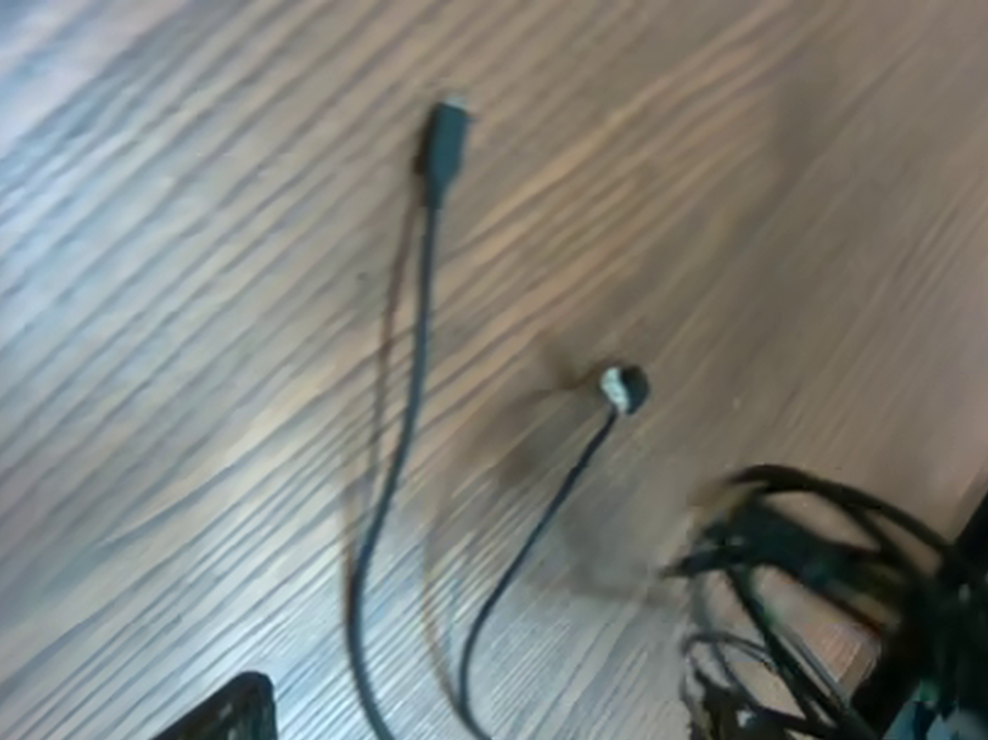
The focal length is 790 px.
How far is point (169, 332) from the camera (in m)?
0.218
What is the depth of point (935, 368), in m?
0.463
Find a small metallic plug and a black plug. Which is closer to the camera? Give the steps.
Small metallic plug: at (619, 385), depth ≈ 31.7 cm
Black plug: at (441, 122), depth ≈ 25.3 cm
Depths: 25.3 < 31.7
Answer: black plug
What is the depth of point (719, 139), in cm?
33.0
